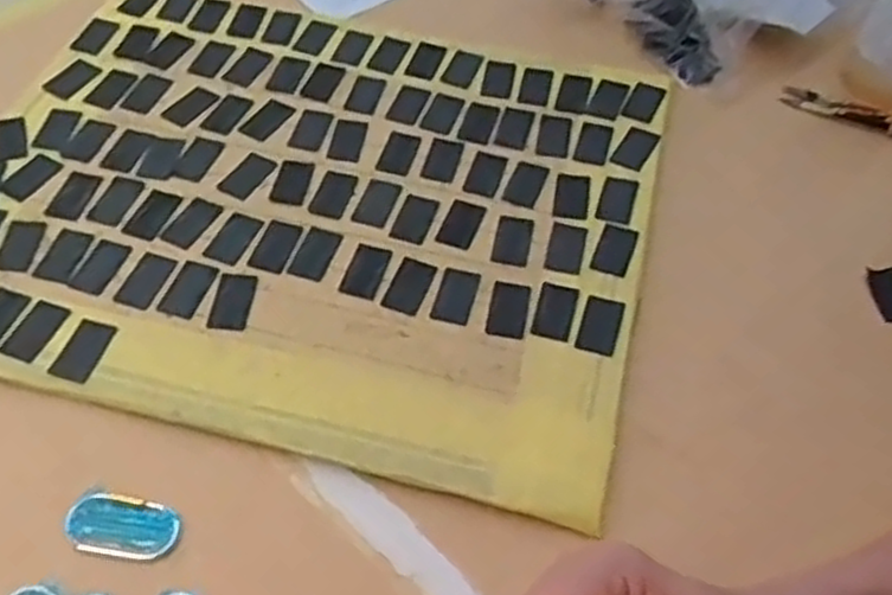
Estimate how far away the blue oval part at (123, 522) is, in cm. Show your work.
Edges: (65, 516), (180, 538)
True size ≈ 6.1 cm
Size in the image = √((180 - 65)² + (538 - 516)²) = 117 px
Focal length ≈ 880 px
Distance from the camera = focal length × true size / size in the image = 880 × 6.1 / 117 = 45.9 cm
